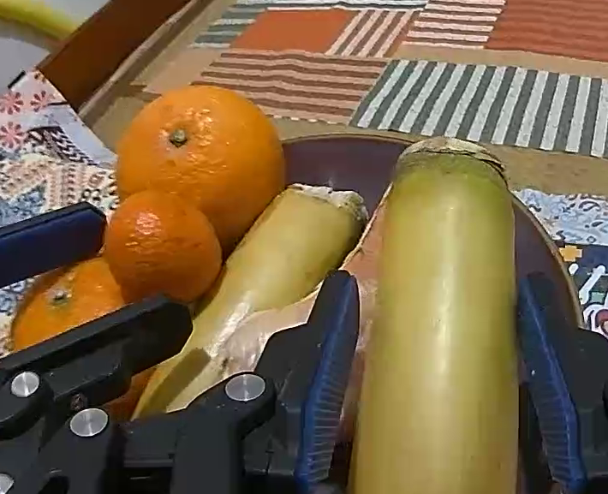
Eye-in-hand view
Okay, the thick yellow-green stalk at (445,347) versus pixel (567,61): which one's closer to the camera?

Should be the thick yellow-green stalk at (445,347).

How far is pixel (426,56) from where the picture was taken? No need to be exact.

Maybe 59 cm.

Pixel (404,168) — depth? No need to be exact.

I'd say 14 cm.

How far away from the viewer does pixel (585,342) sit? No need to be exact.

9 cm, roughly.

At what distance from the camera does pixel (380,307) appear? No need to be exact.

Estimated at 12 cm.

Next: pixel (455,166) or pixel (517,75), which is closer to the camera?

Pixel (455,166) is the nearer one.

